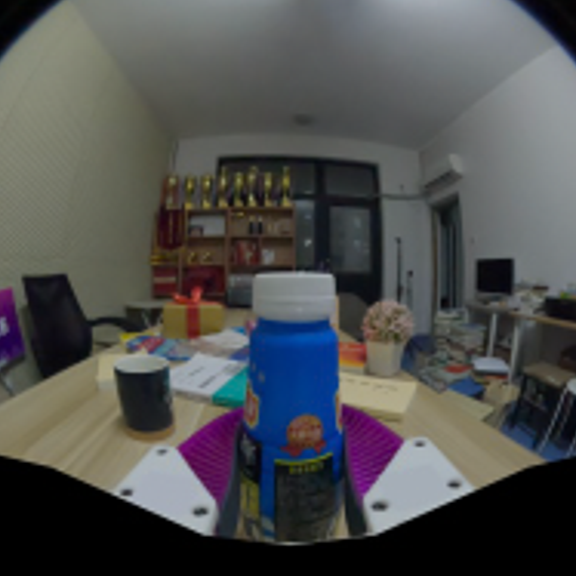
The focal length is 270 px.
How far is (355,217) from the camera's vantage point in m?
3.70

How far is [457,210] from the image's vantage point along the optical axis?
307.5 cm

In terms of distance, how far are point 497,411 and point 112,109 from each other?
390.9 centimetres

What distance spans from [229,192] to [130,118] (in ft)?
5.60

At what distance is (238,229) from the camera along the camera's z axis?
3.38 m

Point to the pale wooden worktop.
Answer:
(69, 426)

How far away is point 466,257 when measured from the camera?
2.78 metres

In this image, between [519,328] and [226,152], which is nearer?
[519,328]

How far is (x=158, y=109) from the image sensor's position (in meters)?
2.46

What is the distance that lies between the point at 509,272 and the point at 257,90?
324.3 centimetres

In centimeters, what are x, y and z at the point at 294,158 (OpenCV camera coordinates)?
(8.4, -187.9, 358.9)

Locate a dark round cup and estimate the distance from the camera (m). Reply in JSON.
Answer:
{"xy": [146, 392], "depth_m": 0.283}

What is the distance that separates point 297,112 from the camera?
291.1 centimetres

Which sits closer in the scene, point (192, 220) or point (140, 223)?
point (140, 223)

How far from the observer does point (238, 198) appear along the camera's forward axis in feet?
11.07

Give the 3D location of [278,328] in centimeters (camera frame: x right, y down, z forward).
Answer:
(-0.3, 1.5, 9.7)

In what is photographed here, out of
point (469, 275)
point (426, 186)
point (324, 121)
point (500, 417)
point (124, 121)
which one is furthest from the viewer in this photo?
point (426, 186)

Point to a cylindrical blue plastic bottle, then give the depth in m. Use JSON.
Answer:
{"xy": [294, 405], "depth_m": 0.089}

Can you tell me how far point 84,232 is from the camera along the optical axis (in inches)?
68.85

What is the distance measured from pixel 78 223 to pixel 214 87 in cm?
198.7
